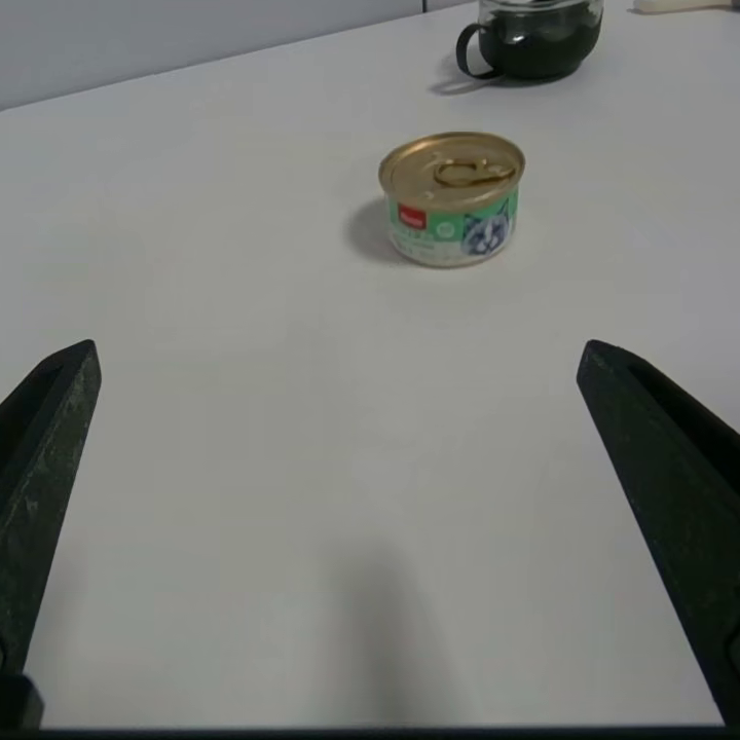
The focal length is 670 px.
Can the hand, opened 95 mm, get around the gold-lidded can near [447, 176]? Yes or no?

Yes

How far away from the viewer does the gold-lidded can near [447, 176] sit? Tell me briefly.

The gold-lidded can near [447, 176] is at a depth of 0.312 m.

